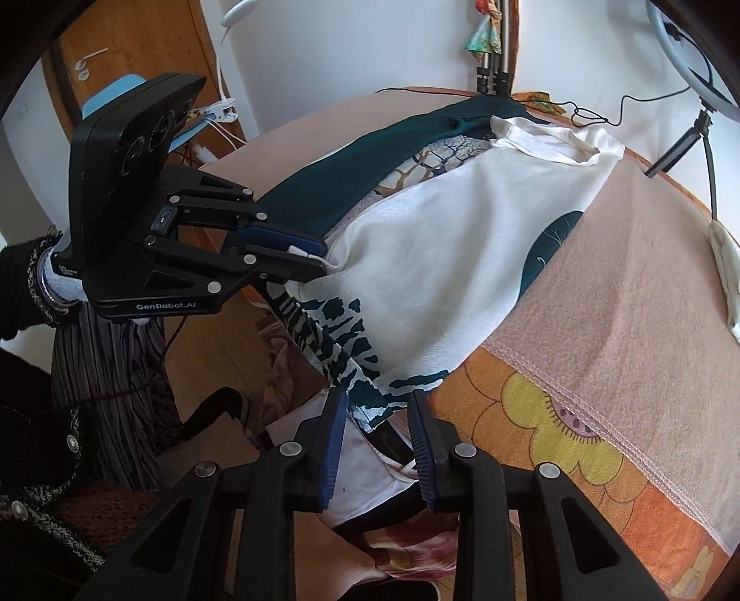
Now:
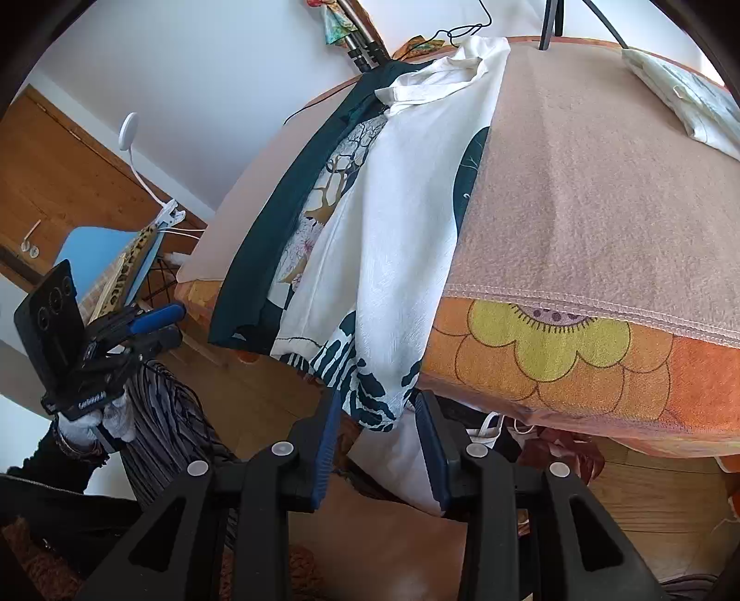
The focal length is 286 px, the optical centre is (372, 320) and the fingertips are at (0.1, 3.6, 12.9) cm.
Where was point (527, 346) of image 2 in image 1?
[543, 438]
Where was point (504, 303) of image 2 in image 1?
[540, 389]
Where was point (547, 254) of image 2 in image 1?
[591, 364]
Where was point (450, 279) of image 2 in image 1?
[501, 337]
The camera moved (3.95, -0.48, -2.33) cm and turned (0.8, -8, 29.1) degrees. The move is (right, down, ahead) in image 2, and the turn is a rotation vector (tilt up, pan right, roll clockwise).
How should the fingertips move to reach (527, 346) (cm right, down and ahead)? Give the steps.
Match in image 1: (543, 438)
Lens distortion: too large to triangulate
Depth by eye ≈ 11.7 cm
Right of the camera ≈ 7.1 cm
Down from the camera ≈ 1.2 cm
Offset = (right, down, depth) − fingertips = (7.1, 1.2, 11.7) − (0.1, 3.6, 12.9) = (7.0, -2.4, -1.2) cm
Would the fingertips close on that exact spot? no
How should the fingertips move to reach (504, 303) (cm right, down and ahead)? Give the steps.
Match in image 1: (540, 389)
Lens distortion: too large to triangulate
Depth by eye ≈ 13.1 cm
Right of the camera ≈ 6.5 cm
Down from the camera ≈ -0.8 cm
Offset = (right, down, depth) − fingertips = (6.5, -0.8, 13.1) − (0.1, 3.6, 12.9) = (6.4, -4.4, 0.2) cm
Would the fingertips close on that exact spot? no
